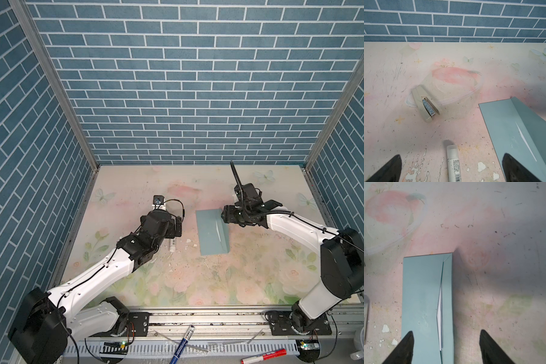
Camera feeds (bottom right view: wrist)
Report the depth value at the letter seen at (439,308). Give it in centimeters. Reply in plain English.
The distance from the camera to the letter seen at (439,308) is 19.0 cm.

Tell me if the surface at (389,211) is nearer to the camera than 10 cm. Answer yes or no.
No.

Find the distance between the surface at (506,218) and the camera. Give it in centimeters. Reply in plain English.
In this image, the depth of the surface at (506,218) is roughly 18.3 cm.

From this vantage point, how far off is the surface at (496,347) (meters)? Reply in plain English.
From the viewpoint of this photo, the surface at (496,347) is 0.075 m away.

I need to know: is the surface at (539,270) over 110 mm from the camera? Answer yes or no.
Yes.

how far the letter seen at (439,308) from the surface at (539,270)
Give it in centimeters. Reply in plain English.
Straight-line distance, the letter seen at (439,308) to the surface at (539,270): 16.9 cm.

